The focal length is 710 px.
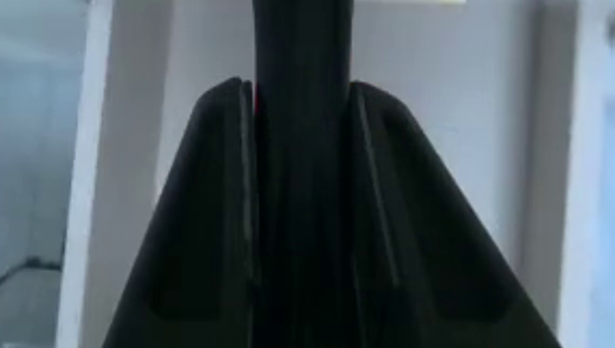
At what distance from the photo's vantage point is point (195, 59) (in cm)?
64.4

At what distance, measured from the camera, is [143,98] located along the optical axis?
58.8 cm

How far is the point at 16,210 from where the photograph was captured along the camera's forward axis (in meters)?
1.131

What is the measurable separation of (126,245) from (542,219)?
1.083ft

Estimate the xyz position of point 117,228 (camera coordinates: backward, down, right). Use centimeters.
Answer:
(-55.8, 4.3, -15.3)

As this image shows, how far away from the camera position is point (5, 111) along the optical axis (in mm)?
1129

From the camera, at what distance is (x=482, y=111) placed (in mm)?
643

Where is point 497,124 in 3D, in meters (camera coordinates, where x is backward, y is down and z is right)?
(-0.641, -0.045, 0.166)

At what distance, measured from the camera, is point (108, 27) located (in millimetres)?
511

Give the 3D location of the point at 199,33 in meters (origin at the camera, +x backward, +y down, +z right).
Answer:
(-0.643, -0.131, -0.102)

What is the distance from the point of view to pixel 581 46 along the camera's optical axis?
0.504 metres

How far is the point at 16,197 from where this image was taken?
1.130 meters

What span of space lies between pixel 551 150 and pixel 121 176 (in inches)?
13.25

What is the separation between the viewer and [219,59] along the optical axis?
646 mm
